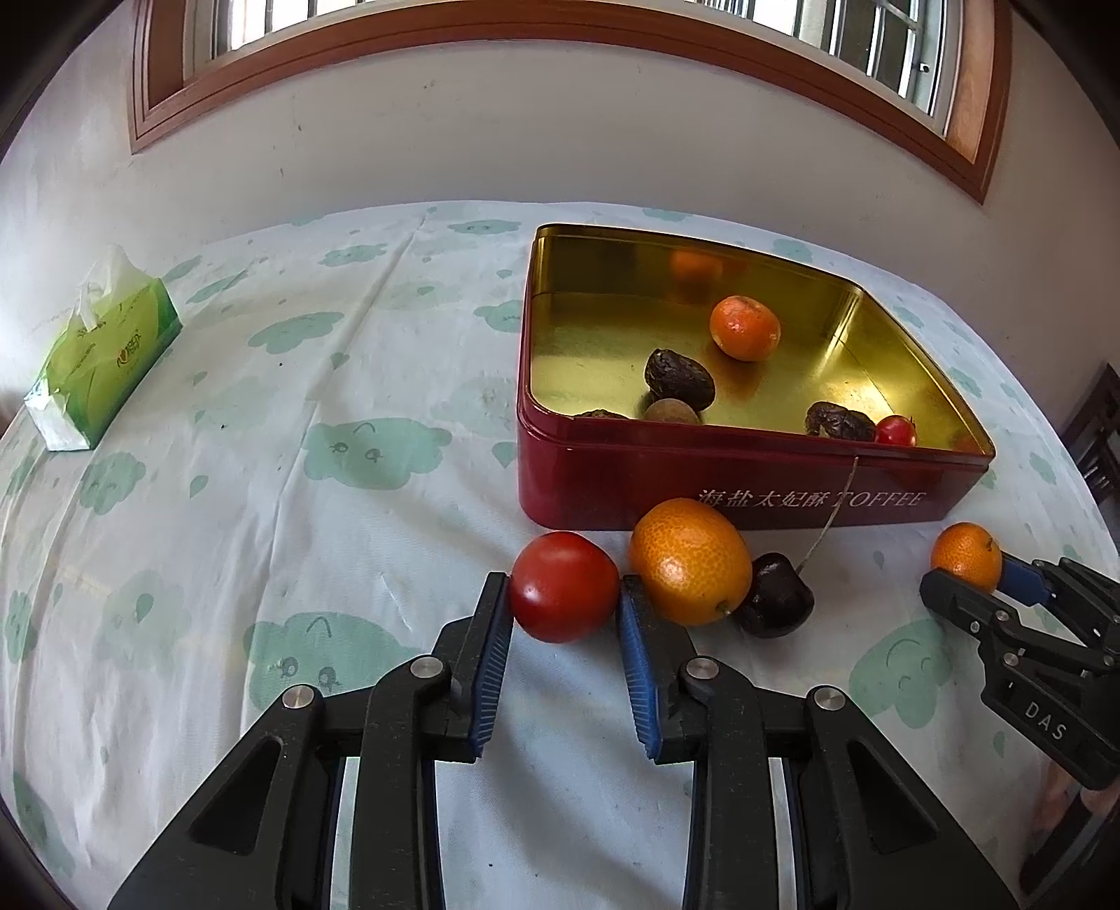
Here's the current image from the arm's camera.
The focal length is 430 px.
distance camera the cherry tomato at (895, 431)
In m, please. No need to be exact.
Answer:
0.17 m
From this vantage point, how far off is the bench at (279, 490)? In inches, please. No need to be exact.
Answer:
6 in
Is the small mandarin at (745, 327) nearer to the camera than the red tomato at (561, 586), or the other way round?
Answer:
the red tomato
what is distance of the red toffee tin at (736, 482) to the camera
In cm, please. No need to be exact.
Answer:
13 cm
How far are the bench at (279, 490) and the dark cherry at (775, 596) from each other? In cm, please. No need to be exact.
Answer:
19 cm
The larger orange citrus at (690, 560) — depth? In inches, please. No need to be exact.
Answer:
5 in
